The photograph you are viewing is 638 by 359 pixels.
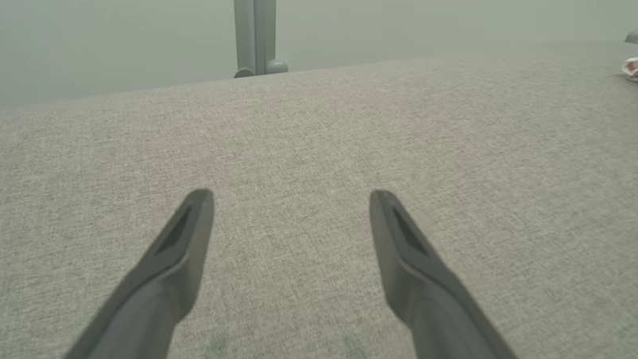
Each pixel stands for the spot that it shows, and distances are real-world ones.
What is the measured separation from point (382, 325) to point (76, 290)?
0.396 feet

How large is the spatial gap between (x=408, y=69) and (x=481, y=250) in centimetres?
20.9

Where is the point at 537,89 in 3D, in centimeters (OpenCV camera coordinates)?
(17.6, -7.3, 33.1)

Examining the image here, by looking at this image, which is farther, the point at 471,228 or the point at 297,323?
the point at 471,228

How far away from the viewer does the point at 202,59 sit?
0.57 m

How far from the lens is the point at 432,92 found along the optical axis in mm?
312

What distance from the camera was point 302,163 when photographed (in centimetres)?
22.4

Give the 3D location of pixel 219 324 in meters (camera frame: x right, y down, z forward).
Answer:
(-0.037, 0.054, 0.141)

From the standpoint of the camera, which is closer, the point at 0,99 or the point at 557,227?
the point at 557,227

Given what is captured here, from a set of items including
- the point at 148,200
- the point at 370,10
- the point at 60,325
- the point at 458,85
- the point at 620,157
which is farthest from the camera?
the point at 370,10

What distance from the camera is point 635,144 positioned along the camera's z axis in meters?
0.27

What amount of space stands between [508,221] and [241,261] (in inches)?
5.12

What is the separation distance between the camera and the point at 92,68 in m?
0.50

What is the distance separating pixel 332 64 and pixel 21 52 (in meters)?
0.46

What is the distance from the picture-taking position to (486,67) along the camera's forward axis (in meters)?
0.36

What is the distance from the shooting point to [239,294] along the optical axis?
5.99 inches

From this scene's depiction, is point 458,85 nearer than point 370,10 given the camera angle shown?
Yes

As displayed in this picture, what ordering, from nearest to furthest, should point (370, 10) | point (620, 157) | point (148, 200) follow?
point (148, 200) → point (620, 157) → point (370, 10)

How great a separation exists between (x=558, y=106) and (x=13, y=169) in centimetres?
36.7

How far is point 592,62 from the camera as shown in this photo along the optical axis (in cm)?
40.1

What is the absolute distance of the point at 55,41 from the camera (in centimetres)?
46.4

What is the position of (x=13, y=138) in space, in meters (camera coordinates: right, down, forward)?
(-0.186, -0.025, 0.219)

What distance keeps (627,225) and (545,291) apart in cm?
7.4
